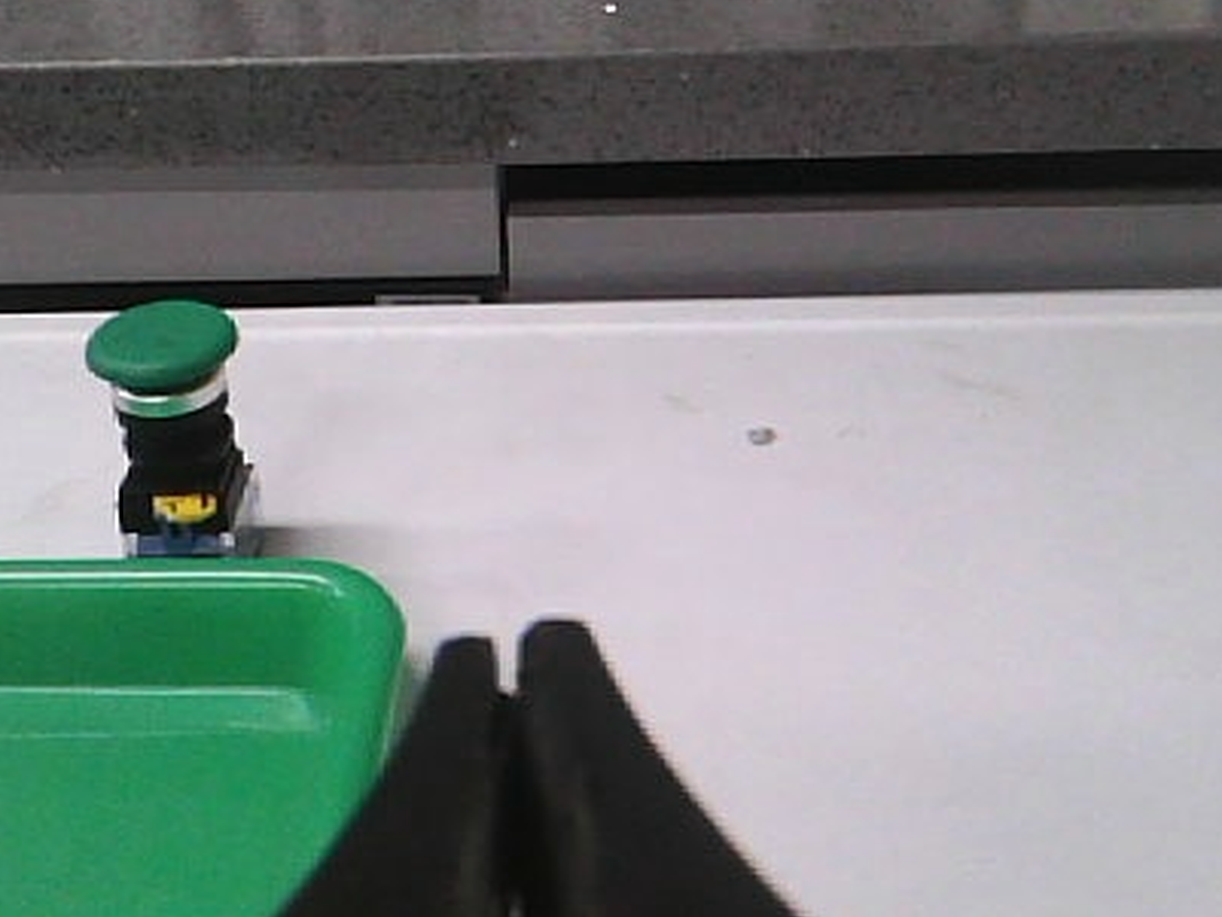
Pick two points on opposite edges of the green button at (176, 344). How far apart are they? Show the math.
Actual span ≈ 3.7 cm
Opposite edges: (86, 356), (237, 337)
Apparent span = sqrt((237 - 86)^2 + (356 - 337)^2) = 152 px
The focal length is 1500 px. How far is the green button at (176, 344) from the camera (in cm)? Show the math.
Depth = focal length * actual span / apparent span = 1500 * 3.7 / 152 = 36.5 cm
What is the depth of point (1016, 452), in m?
0.452
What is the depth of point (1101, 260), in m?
0.541
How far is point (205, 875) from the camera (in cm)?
32.4
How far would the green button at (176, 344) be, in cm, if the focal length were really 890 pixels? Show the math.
Depth = focal length * actual span / apparent span = 890 * 3.7 / 152 = 21.7 cm
